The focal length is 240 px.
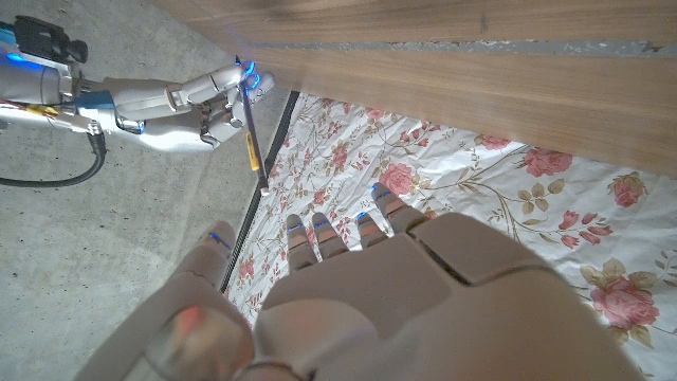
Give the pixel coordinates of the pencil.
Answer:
(252, 133)

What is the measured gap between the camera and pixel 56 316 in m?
0.723

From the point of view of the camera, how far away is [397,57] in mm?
334

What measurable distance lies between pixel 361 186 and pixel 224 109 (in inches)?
16.28

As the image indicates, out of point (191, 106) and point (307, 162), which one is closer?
point (191, 106)

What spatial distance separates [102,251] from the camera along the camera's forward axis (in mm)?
740

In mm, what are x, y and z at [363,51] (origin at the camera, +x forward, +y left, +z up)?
(361, -46, 203)

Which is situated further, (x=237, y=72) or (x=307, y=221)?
(x=307, y=221)

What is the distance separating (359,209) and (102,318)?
0.932m

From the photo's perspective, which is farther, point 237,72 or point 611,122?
point 611,122

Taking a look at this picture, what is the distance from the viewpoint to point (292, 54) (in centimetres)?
50.9

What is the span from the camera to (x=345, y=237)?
632mm

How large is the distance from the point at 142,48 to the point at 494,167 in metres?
0.929

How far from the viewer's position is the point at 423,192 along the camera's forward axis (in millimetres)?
528

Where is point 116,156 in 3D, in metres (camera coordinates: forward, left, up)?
(0.690, 0.630, 0.107)

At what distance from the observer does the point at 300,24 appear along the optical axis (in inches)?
14.49

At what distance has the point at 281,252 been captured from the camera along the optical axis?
2.616ft

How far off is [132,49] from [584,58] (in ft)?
3.051
